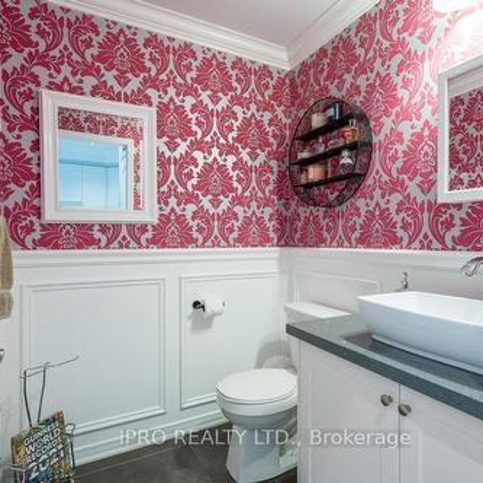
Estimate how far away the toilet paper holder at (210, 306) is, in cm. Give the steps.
Opposite edges: (191, 306), (225, 307)
Real span ≈ 21.0 cm
Span in the image = √((225 - 191)² + (307 - 306)²) = 34 px
Focal length ≈ 350 px
Depth = focal length × real span / span in the image = 350 × 21.0 / 34 = 216.2 cm
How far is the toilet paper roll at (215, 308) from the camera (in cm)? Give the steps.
Opposite edges: (203, 307), (225, 307)
Real span ≈ 13.7 cm
Span in the image = 225 - 203 = 22 px
Depth = focal length × real span / span in the image = 350 × 13.7 / 22 = 218.0 cm
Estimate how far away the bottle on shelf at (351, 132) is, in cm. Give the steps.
Opposite edges: (350, 119), (350, 142)
Real span ≈ 12.9 cm
Span in the image = 142 - 119 = 23 px
Depth = focal length × real span / span in the image = 350 × 12.9 / 23 = 196.3 cm
